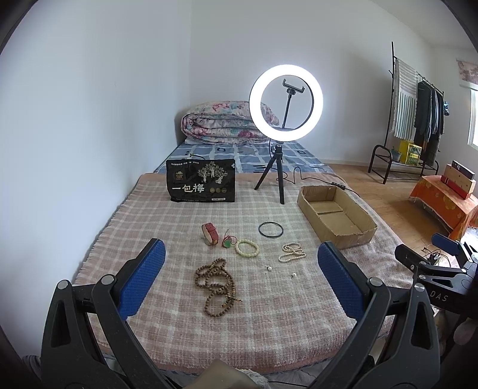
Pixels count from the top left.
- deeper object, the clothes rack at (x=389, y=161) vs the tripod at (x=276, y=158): the clothes rack
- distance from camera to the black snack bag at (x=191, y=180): 60.8 cm
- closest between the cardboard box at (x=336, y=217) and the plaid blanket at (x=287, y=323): the plaid blanket
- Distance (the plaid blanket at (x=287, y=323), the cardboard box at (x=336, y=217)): 39.5 cm
